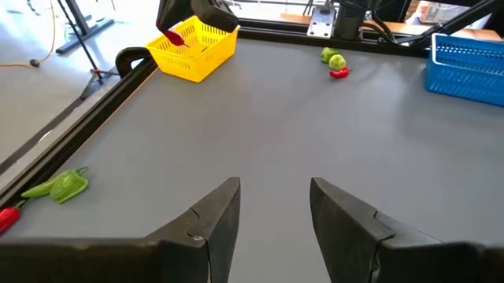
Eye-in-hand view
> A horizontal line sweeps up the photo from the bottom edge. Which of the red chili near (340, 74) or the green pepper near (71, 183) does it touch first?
The green pepper.
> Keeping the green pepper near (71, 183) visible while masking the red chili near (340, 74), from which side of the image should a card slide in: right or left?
Right.
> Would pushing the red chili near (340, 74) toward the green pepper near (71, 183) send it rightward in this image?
No.
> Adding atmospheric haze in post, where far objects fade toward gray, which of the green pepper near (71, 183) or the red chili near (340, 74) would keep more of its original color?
The green pepper.
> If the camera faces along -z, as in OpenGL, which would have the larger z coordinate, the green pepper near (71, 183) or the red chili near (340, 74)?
The green pepper.
